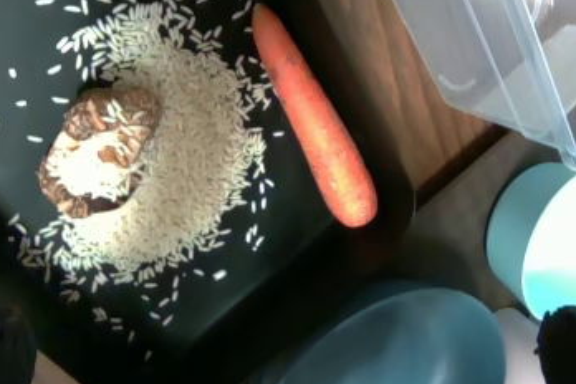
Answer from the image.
Q1. Where should a text box go to avoid covering the large blue bowl at (403, 368), right or left?
(1) left (2) right
A1. 1

Q2. With 12 o'clock as straight ahead, which is closer to the direction of the large blue bowl at (403, 368) for a viewer in front of the camera looking back at it: 9 o'clock or 3 o'clock?
(1) 9 o'clock (2) 3 o'clock
A2. 1

